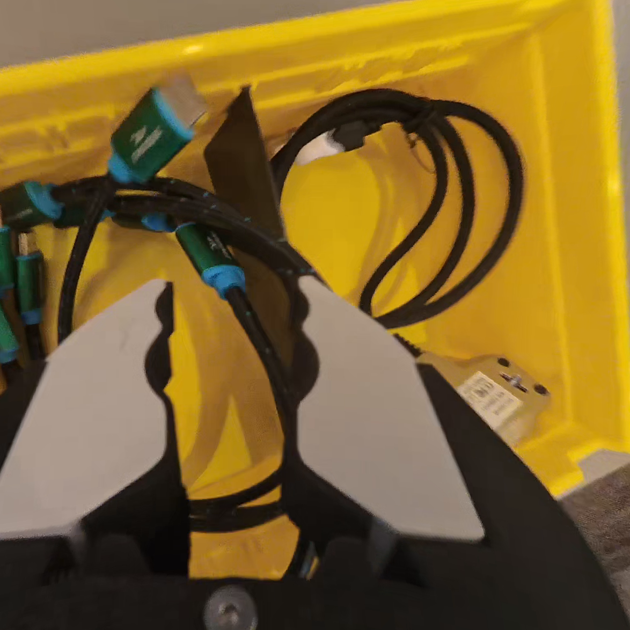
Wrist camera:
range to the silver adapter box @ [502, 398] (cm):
25
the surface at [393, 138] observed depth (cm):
27
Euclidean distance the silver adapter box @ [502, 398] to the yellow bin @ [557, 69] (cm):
16
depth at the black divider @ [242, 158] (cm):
18
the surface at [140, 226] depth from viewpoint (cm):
19
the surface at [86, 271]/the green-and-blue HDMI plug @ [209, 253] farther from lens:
surface at [86, 271]
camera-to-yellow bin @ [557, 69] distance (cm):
21
